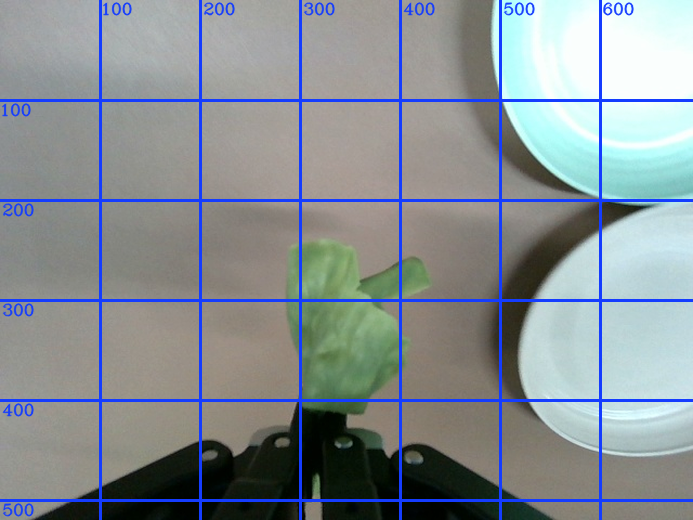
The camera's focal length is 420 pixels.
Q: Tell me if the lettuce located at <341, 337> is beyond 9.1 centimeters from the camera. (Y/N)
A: Y.
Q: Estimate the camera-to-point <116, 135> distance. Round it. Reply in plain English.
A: Point <116, 135> is at a depth of 26 centimeters.
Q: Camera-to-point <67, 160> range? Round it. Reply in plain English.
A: In this image, the depth of point <67, 160> is roughly 27 centimeters.
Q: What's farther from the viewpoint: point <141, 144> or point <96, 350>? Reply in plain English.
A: Of point <141, 144> and point <96, 350>, the one farther from the camera is point <96, 350>.
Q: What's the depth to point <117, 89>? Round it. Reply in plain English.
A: From where the picture was taken, point <117, 89> is about 25 centimeters away.
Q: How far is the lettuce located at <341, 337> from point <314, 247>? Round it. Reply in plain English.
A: The lettuce located at <341, 337> and point <314, 247> are 3 centimeters apart.
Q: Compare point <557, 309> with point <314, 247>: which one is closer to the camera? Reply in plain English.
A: Between point <557, 309> and point <314, 247>, the one closer to the camera is point <314, 247>.
